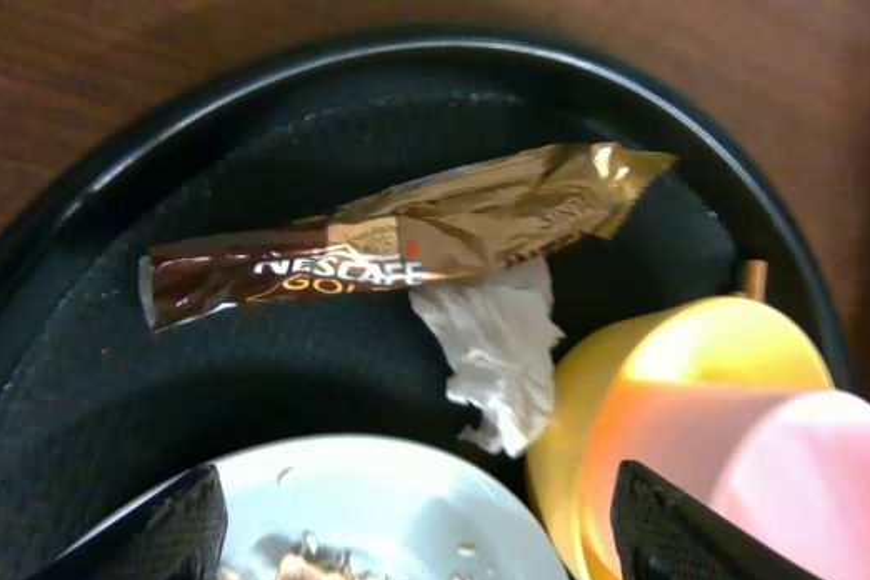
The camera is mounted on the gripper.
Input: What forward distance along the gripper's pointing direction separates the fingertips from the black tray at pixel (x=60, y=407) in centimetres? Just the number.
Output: 5.0
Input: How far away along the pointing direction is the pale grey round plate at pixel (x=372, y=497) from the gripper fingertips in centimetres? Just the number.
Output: 6.1
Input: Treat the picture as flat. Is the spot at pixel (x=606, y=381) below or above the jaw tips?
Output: above
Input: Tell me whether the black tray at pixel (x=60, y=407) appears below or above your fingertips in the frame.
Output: above
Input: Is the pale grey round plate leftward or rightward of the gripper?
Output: left
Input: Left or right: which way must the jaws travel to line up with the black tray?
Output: left
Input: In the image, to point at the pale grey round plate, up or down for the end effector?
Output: down
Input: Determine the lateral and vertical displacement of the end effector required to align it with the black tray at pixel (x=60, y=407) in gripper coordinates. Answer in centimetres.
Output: left 10.0, down 2.0
